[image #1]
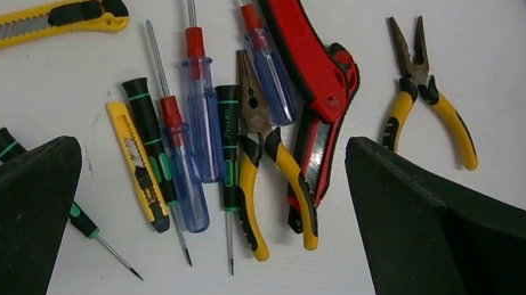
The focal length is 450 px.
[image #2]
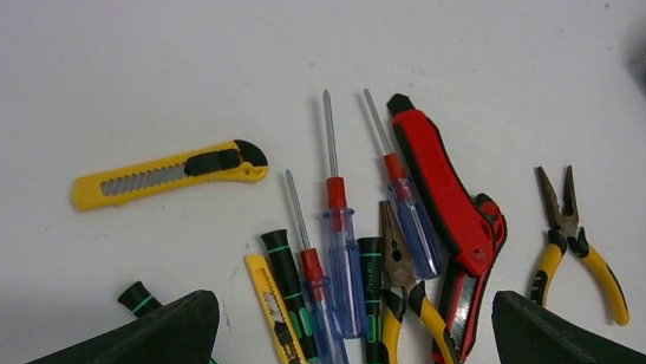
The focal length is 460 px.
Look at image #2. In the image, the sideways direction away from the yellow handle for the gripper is left.
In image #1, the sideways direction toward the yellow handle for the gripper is right.
